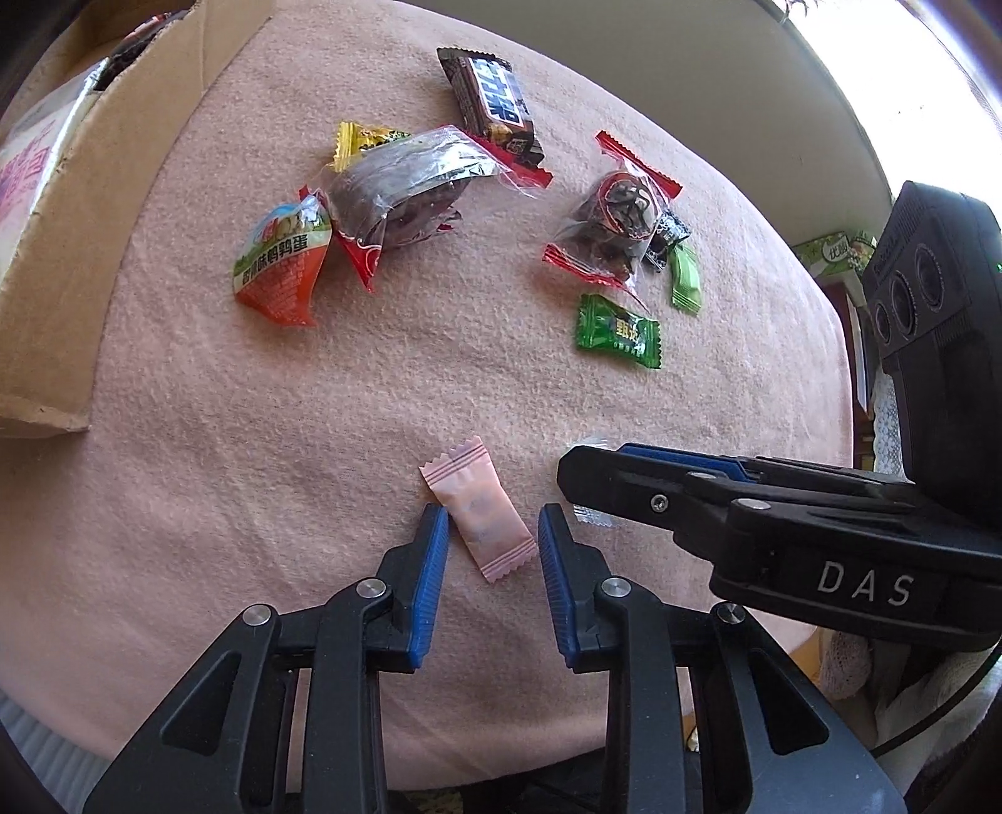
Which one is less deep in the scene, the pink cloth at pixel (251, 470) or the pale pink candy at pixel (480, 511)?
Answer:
the pink cloth
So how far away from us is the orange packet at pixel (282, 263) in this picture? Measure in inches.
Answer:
~3.7 in
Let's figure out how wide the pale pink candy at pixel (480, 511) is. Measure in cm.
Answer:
~2.0 cm
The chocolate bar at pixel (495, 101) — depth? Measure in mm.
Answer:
~125 mm
